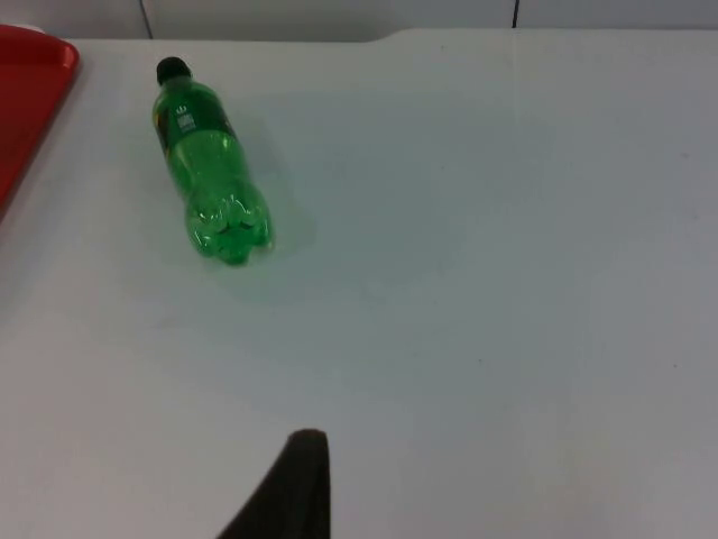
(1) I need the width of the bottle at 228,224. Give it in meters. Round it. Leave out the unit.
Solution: 0.06
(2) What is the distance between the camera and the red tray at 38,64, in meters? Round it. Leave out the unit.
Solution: 0.70
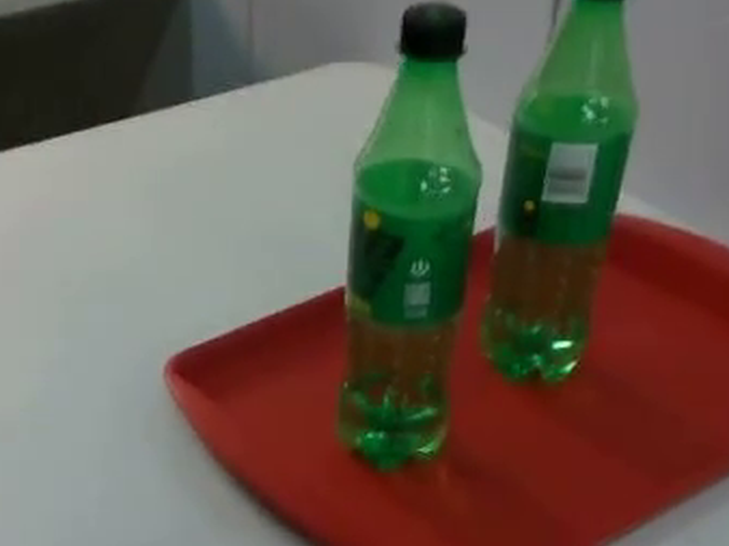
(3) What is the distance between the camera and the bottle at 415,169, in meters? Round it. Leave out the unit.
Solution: 0.62
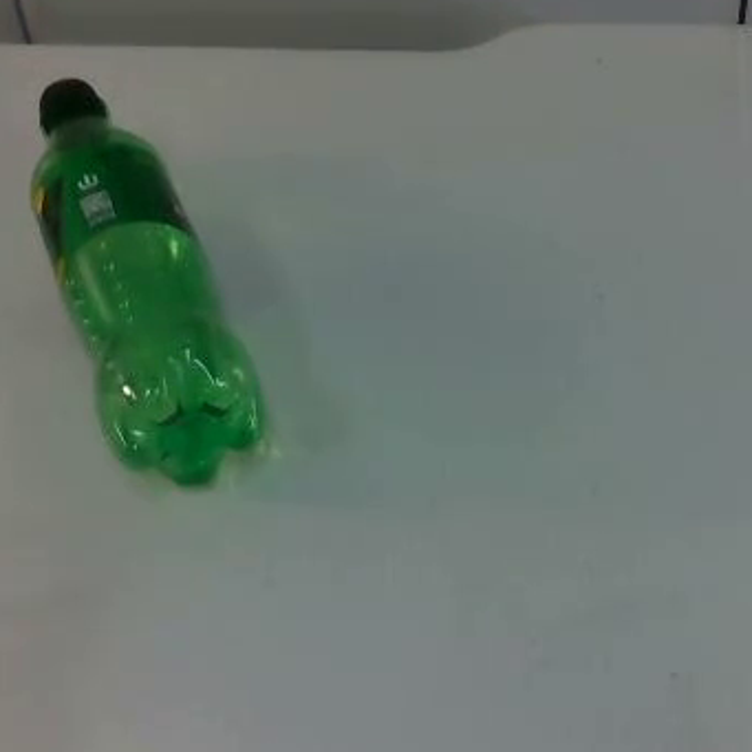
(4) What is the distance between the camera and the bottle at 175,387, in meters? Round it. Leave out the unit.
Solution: 0.50
